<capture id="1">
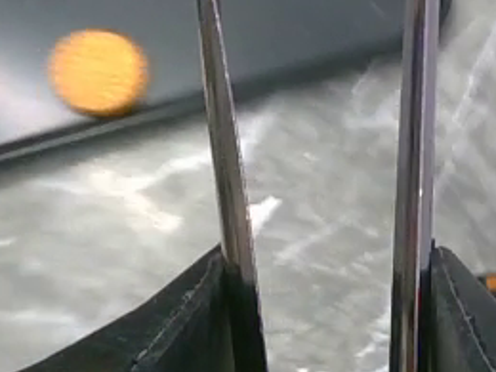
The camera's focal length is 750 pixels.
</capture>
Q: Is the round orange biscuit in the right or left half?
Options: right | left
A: left
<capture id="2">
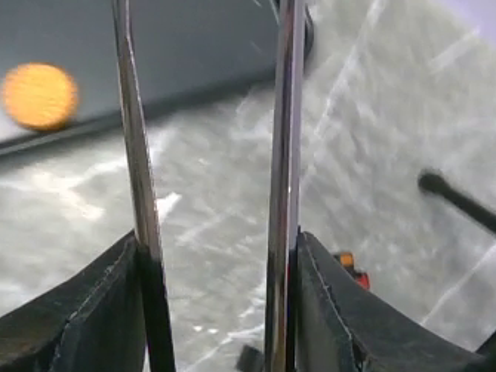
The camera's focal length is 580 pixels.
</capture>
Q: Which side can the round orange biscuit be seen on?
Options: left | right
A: left
